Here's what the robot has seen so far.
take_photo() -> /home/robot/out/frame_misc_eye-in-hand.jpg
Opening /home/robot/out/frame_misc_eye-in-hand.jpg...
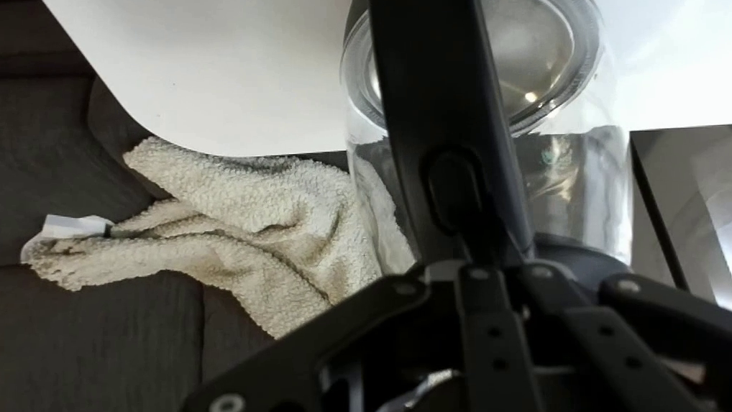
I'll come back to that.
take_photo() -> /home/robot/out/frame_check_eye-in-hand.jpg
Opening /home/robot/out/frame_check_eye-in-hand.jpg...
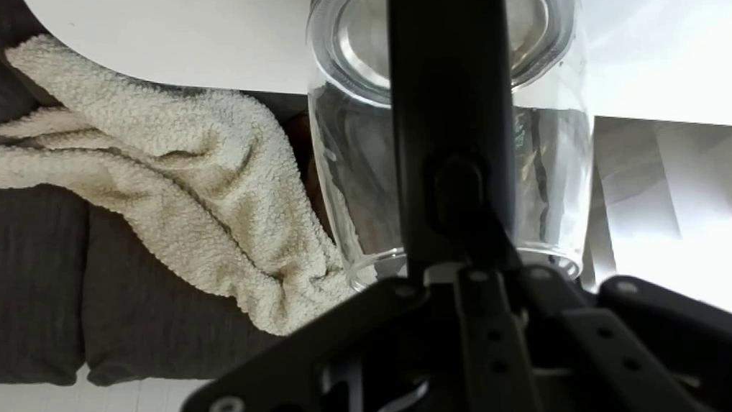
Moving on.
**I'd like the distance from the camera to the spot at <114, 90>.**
Roughly 87.0cm.

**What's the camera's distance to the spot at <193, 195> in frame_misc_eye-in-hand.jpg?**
Close to 98.6cm.

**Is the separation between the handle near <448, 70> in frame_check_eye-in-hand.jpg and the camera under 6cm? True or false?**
false

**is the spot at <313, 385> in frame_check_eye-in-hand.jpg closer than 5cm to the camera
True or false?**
false

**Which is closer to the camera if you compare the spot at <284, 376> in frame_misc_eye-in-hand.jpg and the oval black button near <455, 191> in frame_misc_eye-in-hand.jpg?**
The spot at <284, 376> in frame_misc_eye-in-hand.jpg is closer to the camera.

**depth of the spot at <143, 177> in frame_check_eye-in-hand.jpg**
It's roughly 110.0cm from the lens.

